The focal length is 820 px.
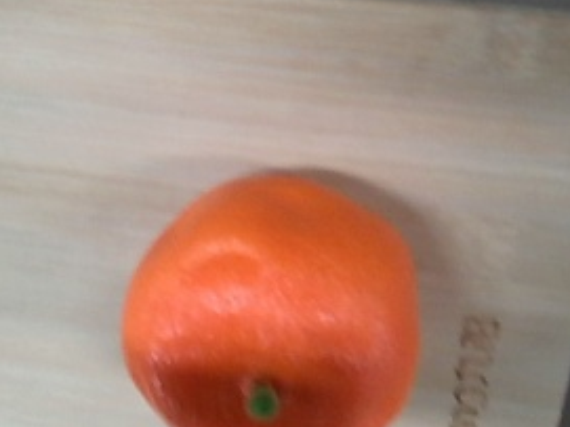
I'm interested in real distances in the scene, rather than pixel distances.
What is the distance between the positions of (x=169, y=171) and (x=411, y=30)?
7.7cm

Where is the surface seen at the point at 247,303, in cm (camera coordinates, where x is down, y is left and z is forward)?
(2.0, 0.8, 18.3)

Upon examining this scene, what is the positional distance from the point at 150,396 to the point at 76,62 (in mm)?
93

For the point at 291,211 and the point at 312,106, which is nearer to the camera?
the point at 291,211

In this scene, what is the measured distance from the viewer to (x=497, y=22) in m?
0.204

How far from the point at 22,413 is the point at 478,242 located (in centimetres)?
15.7

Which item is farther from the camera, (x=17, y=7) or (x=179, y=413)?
(x=17, y=7)

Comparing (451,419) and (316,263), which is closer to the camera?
(316,263)

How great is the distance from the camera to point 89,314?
0.250m

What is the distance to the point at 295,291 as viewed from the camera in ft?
0.595

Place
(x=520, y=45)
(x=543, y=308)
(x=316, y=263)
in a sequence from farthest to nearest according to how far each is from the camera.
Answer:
(x=543, y=308), (x=520, y=45), (x=316, y=263)

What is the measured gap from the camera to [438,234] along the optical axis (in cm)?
22.5

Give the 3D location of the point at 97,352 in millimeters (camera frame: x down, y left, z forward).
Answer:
(43, 58, 255)

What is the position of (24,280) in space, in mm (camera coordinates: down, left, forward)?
(21, 80, 250)

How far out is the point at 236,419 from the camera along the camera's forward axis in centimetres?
19.1

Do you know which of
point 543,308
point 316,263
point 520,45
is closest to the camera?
point 316,263

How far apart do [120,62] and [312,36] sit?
5.3cm

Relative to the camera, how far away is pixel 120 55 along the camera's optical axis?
221mm

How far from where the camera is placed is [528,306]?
0.229 m

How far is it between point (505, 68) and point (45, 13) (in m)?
0.124

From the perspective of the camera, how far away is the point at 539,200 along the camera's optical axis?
0.218 m

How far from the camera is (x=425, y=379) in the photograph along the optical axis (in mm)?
242

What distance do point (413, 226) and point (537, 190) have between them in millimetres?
34
